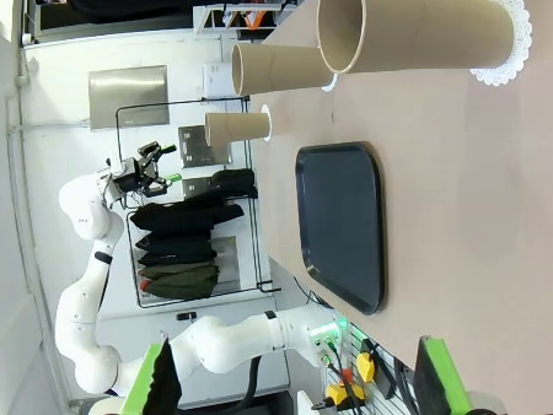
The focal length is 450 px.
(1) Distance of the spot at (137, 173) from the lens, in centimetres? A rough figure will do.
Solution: 108 centimeters
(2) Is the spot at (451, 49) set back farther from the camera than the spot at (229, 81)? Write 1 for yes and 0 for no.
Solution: 0
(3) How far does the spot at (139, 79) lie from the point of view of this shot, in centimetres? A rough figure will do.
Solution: 435 centimeters
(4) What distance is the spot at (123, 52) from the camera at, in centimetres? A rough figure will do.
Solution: 430 centimeters
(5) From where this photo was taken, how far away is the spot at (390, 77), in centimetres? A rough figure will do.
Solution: 55 centimeters
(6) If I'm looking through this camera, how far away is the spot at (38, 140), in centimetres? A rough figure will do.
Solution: 410 centimeters
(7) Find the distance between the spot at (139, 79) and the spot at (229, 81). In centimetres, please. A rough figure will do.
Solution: 95 centimeters
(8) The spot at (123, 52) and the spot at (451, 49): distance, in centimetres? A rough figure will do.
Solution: 460 centimeters
